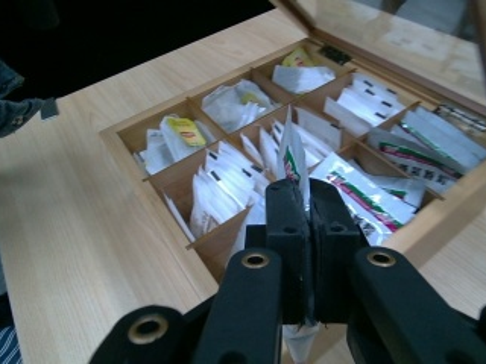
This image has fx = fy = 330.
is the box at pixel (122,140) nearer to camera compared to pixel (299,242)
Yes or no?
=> no
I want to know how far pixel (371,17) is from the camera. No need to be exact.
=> Estimated at 22 cm.
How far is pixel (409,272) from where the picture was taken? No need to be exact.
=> 6 cm, roughly.
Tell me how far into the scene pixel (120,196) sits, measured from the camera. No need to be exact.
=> Approximately 33 cm.
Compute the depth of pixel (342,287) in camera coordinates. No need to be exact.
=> Pixel (342,287) sits about 8 cm away.
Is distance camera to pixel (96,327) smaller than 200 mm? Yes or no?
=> no
